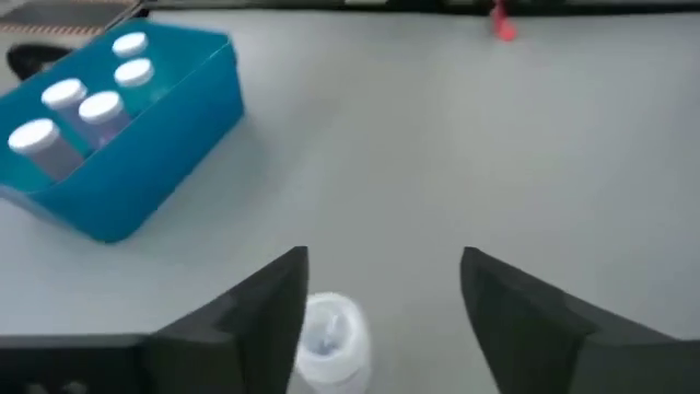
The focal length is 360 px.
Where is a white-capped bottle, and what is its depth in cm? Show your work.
Pixel: (103, 114)
Edge pixels: (90, 125), (121, 101)
Span in pixels = sqrt((121 - 90)^2 + (125 - 101)^2) = 39 px
True span ≈ 2.7 cm
Distance from the camera = focal length * true span / span in pixels = 360 * 2.7 / 39 = 24.9 cm
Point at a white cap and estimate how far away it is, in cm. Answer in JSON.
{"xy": [67, 92], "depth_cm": 26.4}
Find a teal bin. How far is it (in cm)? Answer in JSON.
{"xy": [103, 201], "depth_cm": 23.2}
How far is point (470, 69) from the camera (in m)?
0.338
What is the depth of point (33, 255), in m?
0.256
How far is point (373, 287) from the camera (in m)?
0.215
